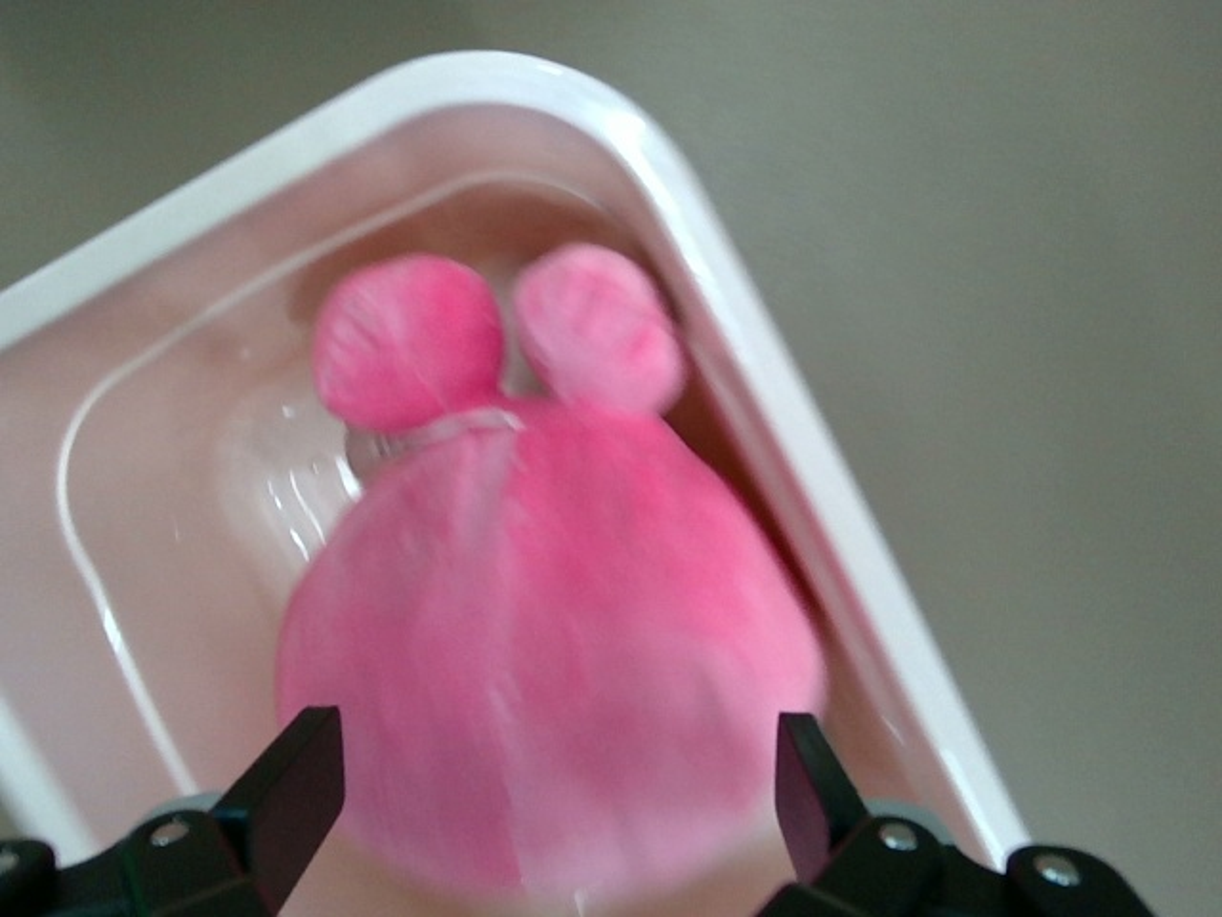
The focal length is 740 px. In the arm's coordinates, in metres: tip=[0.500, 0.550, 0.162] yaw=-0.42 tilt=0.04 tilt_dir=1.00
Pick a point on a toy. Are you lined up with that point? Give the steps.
Toy: pixel (554, 629)
Going straight down, the gripper lands at: (571, 691)
Offset right in the image ≈ -0.005 m
Offset up in the image ≈ 0.015 m
Image right, in the arm's axes = (cos(yaw), sin(yaw)) = (cos(-0.42), sin(-0.42)) = (0.913, -0.408)
Image up, in the arm's axes = (-sin(yaw), cos(yaw)) = (0.408, 0.913)
Move = offset right × image right + offset up × image up = -0.005 × (0.913, -0.408) + 0.015 × (0.408, 0.913) = (0.002, 0.016) m
New position = tip + move = (0.500, 0.550) + (0.002, 0.016) = (0.502, 0.566) m
Length of the move = √(0.002² + 0.016²) = 0.016 m
Lined up (within 0.02 m)? 0.016 < 0.02, so yes
